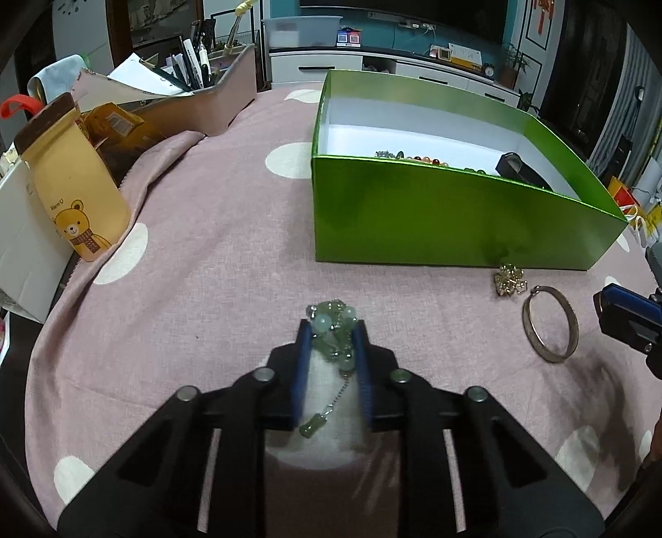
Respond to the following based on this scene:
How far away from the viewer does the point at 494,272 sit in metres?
0.16

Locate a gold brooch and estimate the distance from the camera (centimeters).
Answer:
[510, 280], 13.8 centimeters

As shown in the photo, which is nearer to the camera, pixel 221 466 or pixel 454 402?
pixel 221 466

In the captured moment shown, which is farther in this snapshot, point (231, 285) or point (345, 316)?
point (231, 285)

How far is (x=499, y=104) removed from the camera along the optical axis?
0.22 m

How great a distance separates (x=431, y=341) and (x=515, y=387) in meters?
0.07

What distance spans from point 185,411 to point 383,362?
0.233 feet

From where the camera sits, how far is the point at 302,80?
4.497ft

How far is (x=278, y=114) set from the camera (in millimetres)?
300

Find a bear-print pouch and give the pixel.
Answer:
(79, 199)

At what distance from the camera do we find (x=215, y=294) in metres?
0.14

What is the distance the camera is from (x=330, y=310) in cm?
12.4

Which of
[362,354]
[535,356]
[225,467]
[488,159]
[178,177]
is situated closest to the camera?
[225,467]

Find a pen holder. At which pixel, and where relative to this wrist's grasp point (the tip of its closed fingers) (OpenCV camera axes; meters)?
[215, 91], offset (-0.134, -0.234, 0.094)

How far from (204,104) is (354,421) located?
13.14 inches

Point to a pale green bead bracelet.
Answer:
(331,315)

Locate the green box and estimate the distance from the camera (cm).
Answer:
(435, 215), 12.1 cm

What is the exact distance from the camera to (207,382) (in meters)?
0.11

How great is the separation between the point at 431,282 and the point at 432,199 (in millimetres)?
59

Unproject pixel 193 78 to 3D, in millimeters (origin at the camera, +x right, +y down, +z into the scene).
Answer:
(-180, -239, 229)

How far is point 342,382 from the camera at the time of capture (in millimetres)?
115

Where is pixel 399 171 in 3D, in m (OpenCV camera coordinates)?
(0.029, -0.039, 0.101)

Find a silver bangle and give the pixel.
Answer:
(549, 323)
